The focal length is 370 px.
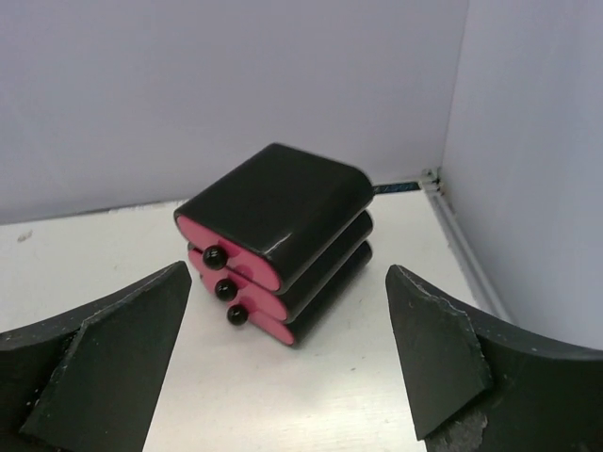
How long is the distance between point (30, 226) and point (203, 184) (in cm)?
38.5

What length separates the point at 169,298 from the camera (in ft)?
0.421

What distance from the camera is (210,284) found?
54.7cm

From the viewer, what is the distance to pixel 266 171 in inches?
19.98

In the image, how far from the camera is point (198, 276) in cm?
62.8

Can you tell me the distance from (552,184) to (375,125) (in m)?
0.366

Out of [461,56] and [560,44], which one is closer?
[560,44]

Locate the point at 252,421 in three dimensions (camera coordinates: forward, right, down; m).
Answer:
(0.444, -0.059, 0.230)

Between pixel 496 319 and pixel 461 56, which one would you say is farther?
pixel 461 56

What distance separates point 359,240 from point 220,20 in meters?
0.416

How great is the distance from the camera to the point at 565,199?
16.00 inches

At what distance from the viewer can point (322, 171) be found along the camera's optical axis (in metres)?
0.492

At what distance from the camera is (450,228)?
68.2 cm

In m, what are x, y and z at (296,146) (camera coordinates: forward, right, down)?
(0.748, -0.011, -0.172)

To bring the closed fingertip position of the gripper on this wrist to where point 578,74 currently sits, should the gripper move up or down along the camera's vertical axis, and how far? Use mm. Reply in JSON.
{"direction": "up", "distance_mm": 176}

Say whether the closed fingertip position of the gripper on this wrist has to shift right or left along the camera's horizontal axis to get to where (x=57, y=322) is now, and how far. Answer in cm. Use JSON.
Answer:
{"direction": "left", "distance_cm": 5.1}

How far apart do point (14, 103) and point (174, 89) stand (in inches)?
11.48

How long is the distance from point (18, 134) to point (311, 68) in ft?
1.878

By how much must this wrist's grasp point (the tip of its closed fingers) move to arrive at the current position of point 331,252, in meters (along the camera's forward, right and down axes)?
(0.331, 0.044, 0.011)

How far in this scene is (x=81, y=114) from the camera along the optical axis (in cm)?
68.0

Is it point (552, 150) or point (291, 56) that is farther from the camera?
point (291, 56)

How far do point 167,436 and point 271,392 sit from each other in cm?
13.4

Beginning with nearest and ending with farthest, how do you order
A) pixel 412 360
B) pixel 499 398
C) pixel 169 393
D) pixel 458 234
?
pixel 499 398, pixel 412 360, pixel 169 393, pixel 458 234

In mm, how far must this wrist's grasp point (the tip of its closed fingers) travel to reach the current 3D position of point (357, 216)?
350

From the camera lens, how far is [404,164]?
0.789m

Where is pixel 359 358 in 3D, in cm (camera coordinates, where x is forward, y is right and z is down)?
(49.0, 7.7, 16.9)

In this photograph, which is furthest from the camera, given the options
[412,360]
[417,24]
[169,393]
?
[417,24]
